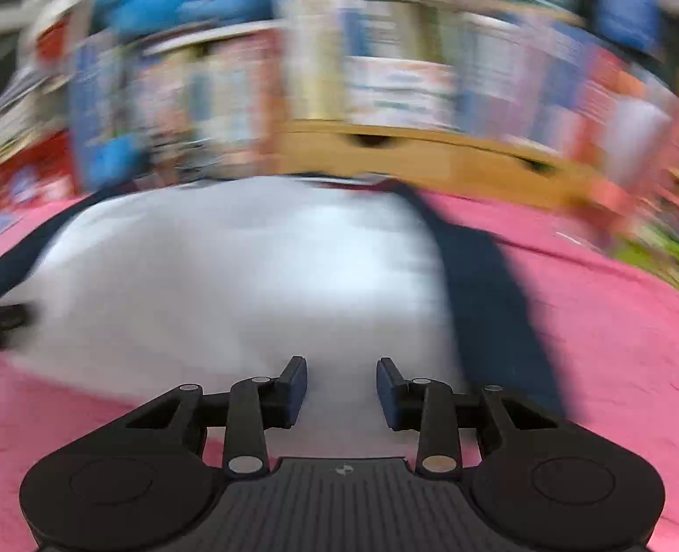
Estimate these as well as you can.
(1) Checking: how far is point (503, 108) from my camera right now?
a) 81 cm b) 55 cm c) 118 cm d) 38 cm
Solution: d) 38 cm
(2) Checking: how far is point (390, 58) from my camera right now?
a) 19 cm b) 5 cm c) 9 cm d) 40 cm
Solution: d) 40 cm
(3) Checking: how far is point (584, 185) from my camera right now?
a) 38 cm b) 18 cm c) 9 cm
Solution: a) 38 cm
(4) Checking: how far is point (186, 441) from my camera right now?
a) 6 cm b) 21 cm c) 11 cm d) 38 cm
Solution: a) 6 cm
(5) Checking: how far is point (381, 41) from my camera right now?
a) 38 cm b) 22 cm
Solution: a) 38 cm
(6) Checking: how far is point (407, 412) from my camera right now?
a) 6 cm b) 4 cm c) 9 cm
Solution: c) 9 cm
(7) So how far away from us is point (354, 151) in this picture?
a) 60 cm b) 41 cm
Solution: b) 41 cm
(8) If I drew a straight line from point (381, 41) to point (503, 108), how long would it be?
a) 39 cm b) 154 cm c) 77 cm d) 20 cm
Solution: d) 20 cm
